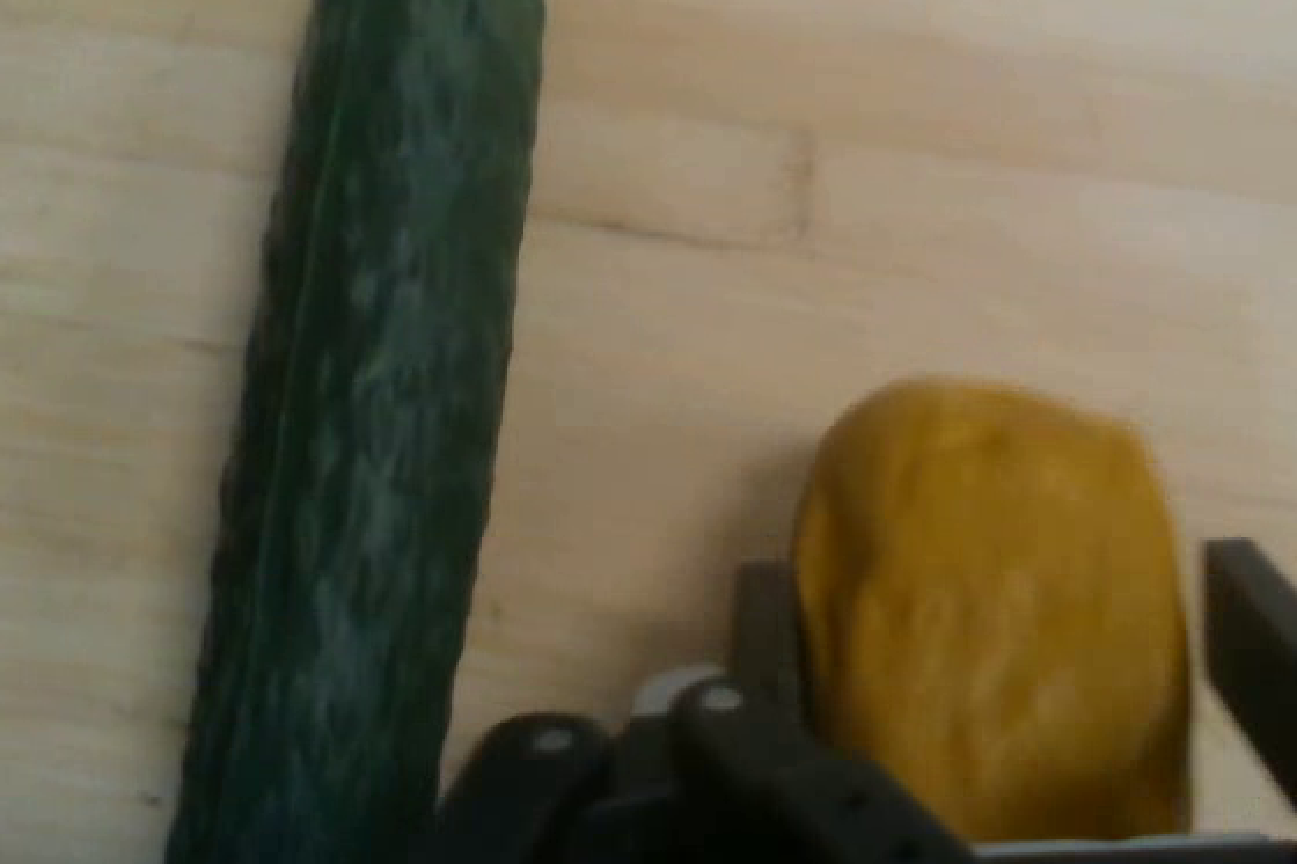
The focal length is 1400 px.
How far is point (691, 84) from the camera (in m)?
0.259
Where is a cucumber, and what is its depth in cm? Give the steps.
Position in the image: (369, 459)
Opposite edges: (243, 376), (502, 418)
Span in pixels = √((502 - 243)² + (418 - 376)²) = 262 px
Real span ≈ 3.8 cm
Depth = focal length · real span / span in pixels = 1400 · 3.8 / 262 = 20.3 cm
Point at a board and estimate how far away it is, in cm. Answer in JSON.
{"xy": [929, 184], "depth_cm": 25.7}
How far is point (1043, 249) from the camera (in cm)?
25.5
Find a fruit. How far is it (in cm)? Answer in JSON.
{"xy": [997, 508], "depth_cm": 17.1}
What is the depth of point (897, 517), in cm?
17.1
